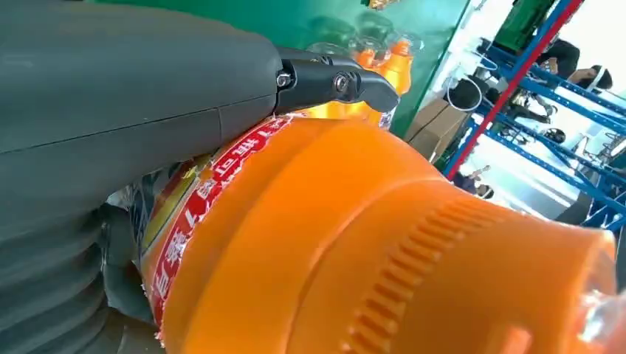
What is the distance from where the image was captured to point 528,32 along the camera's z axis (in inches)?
66.46

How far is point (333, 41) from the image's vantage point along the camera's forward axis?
0.411m

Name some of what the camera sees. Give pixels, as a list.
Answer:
- bottle (354, 244)
